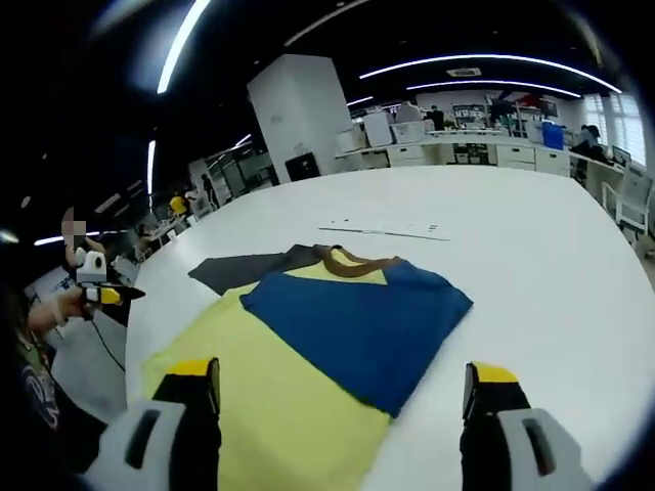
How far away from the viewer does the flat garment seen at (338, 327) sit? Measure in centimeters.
Roughly 22.4 centimeters
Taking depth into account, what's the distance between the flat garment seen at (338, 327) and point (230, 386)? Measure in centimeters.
Roughly 14.2 centimeters
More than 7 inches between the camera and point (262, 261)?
Yes
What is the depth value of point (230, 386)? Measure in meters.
Roughly 0.190 meters
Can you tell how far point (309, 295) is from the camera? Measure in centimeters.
Roughly 28.9 centimeters
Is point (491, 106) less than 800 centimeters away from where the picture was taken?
Yes
